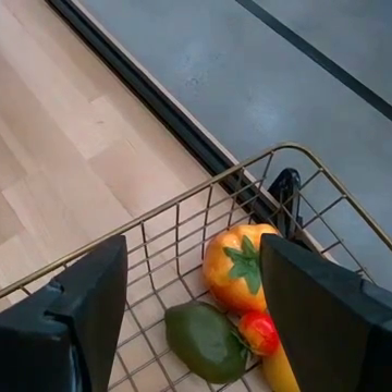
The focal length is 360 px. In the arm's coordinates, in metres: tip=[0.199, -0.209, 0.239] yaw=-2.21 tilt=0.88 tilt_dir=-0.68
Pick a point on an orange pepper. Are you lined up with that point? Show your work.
Orange pepper: at (236, 268)
Spot straight below the gripper: (156, 350)
Error right in the image ~ 0.063 m
Error up in the image ~ 0.057 m
Image right, in the arm's axes = (cos(yaw), sin(yaw)) = (cos(-2.21), sin(-2.21)) = (-0.597, -0.803)
Image up, in the arm's axes = (-sin(yaw), cos(yaw)) = (0.803, -0.597)
Move = error right * image right + error up * image up = 0.063 * (-0.597, -0.803) + 0.057 * (0.803, -0.597) = (0.008, -0.085) m
New position = tip + move = (0.199, -0.209) + (0.008, -0.085) = (0.207, -0.294) m
Distance to move = sqrt(0.008**2 + (-0.085)**2) = 0.085 m
Lined up (within 0.02 m)? 0.085 >= 0.02, so no
